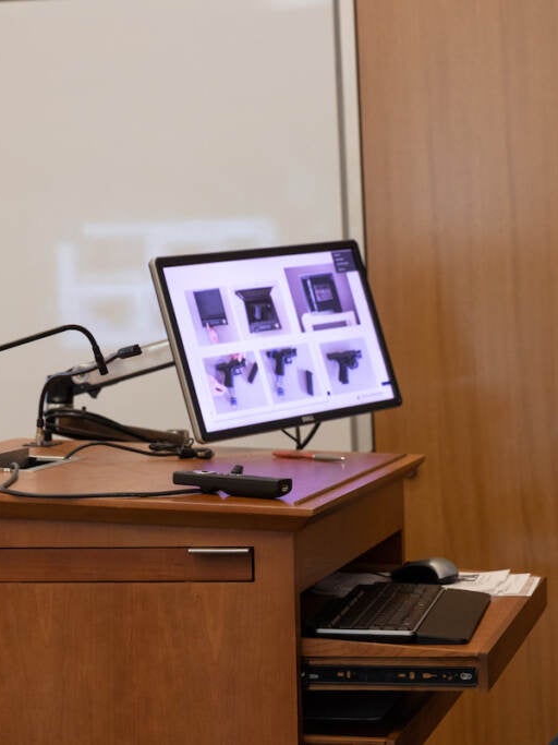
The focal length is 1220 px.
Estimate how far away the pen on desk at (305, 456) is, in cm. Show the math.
Edges: (273, 452), (345, 459)
Physical span parallel to the image plane ≈ 12.9 cm
Span in the image = √((345 − 273)² + (459 − 452)²) = 72 px
Depth = focal length × physical span / span in the image = 1220 × 12.9 / 72 = 218.6 cm
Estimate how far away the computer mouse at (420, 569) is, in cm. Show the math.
Edges: (390, 572), (458, 574)
Physical span parallel to the image plane ≈ 11.3 cm
Span in the image = √((458 − 390)² + (574 − 572)²) = 68 px
Depth = focal length × physical span / span in the image = 1220 × 11.3 / 68 = 202.7 cm
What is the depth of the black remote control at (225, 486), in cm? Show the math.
Edges: (172, 478), (291, 490)
Physical span parallel to the image plane ≈ 16.7 cm
Span in the image = √((291 − 172)² + (490 − 478)²) = 120 px
Depth = focal length × physical span / span in the image = 1220 × 16.7 / 120 = 169.8 cm
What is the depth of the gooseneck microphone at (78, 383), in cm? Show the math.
Edges: (35, 436), (143, 350)
Physical span parallel to the image plane ≈ 26.4 cm
Span in the image = √((143 − 35)² + (436 − 350)²) = 138 px
Depth = focal length × physical span / span in the image = 1220 × 26.4 / 138 = 233.4 cm
